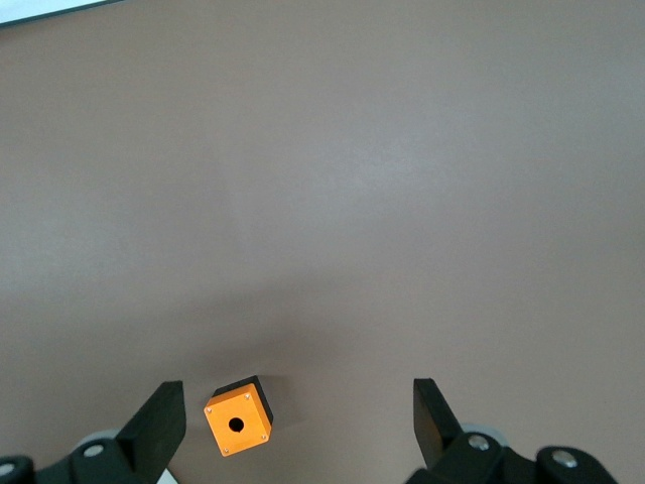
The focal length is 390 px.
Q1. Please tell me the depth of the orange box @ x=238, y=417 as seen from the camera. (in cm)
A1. 55.2 centimeters

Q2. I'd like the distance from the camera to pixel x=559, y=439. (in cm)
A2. 61.8 centimeters

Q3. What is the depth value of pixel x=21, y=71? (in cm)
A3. 57.6 centimeters

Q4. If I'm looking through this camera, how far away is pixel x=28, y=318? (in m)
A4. 0.600 meters

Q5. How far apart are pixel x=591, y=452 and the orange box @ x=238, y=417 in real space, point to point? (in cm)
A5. 56.0 centimeters

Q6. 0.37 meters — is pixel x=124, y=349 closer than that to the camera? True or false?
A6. False

